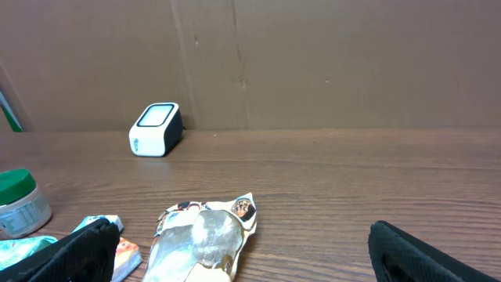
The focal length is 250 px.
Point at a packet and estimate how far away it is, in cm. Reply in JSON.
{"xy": [204, 228], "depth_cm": 30.2}
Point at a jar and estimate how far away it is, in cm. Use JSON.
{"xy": [25, 208], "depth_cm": 36.7}
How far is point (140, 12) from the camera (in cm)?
58.9
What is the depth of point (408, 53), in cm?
49.9
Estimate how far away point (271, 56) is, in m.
0.564
